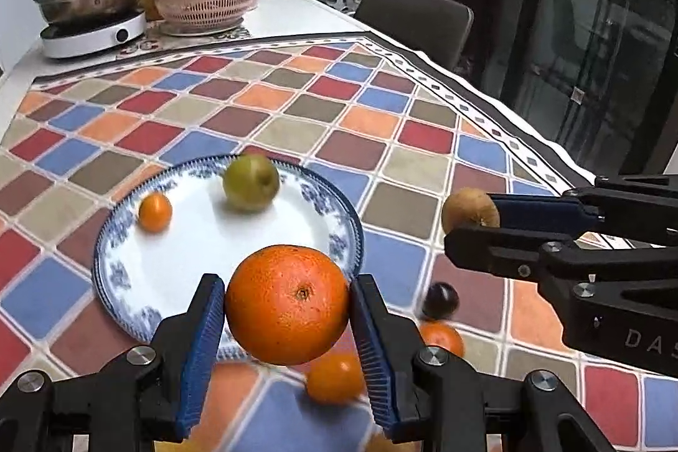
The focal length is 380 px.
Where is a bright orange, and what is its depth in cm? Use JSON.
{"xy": [289, 293], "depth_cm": 10.9}
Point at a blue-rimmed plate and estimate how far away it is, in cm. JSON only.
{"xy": [147, 276], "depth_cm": 27.7}
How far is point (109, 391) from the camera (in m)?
0.063
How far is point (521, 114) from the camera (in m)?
1.396
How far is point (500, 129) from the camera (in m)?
0.487
